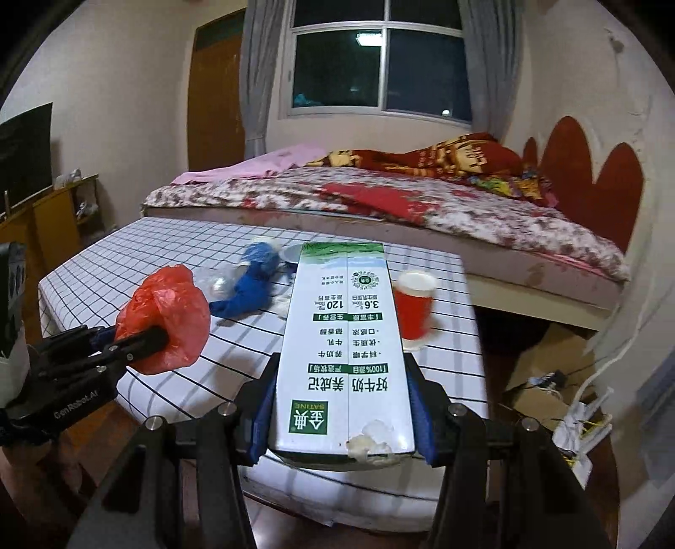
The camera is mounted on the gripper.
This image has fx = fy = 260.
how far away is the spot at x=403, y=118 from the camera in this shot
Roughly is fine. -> 1.7 meters
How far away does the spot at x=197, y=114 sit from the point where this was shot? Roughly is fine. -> 2.0 meters
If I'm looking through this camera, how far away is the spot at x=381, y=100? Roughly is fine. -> 1.7 meters
